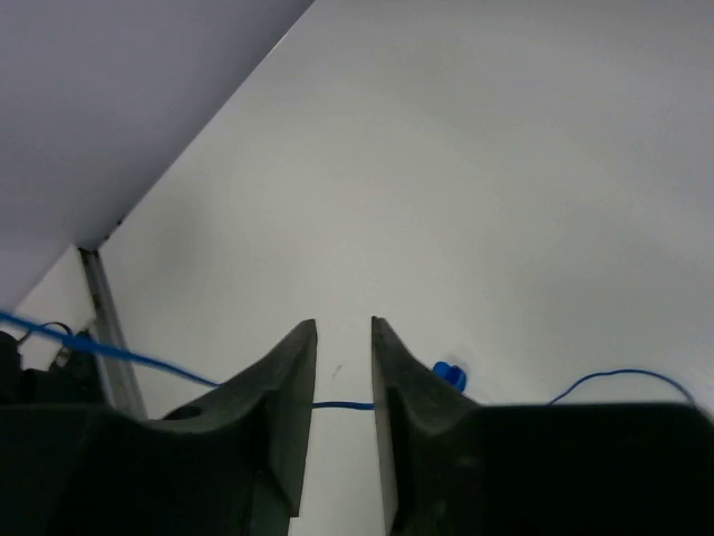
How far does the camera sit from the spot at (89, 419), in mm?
It's roughly 33 mm from the lens.
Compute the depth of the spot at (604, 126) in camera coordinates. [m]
0.304 m.
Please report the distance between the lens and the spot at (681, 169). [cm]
Maybe 26.7 cm.
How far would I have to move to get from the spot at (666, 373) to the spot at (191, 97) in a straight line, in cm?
Roughly 65.6 cm.
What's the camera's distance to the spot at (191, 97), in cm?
It's about 64.2 cm away.
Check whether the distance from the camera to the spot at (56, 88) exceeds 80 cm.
no
